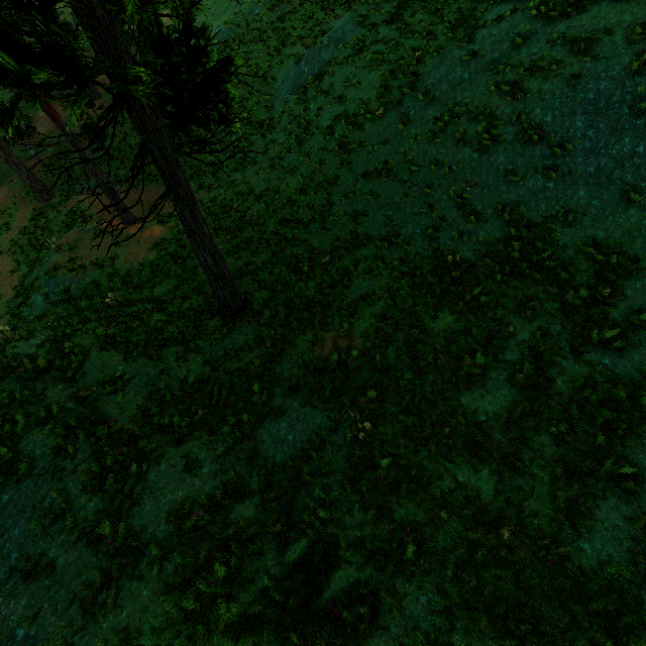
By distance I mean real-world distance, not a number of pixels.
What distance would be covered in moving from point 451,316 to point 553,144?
629 centimetres

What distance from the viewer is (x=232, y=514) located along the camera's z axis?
6.60 meters

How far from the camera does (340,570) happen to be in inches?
223

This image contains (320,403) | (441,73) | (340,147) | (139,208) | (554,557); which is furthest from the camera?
(139,208)

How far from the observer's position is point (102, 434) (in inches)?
297

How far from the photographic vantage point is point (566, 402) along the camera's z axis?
22.7 ft

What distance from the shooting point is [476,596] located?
5.07 metres

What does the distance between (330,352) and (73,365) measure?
744 centimetres

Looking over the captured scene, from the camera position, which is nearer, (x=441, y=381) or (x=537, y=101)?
(x=441, y=381)

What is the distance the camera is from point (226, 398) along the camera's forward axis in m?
9.36

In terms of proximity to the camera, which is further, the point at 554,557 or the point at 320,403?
the point at 320,403

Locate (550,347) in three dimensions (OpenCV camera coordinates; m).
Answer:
(5.47, 0.59, 7.76)

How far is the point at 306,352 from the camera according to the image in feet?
33.0

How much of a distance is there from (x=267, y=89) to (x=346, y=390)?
2305 centimetres

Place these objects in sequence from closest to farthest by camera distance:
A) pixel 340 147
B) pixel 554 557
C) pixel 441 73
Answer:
pixel 554 557, pixel 441 73, pixel 340 147

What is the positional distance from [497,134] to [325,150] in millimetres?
7661

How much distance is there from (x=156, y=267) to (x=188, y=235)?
7638mm

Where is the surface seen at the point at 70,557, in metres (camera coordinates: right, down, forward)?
(-4.55, 4.22, 5.81)

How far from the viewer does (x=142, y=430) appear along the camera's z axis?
8.09m

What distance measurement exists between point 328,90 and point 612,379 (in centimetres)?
1820

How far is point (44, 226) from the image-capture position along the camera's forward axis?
22906 mm

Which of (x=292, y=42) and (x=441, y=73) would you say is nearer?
(x=441, y=73)

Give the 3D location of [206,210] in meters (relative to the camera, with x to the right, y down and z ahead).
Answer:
(-6.51, -6.29, 18.05)
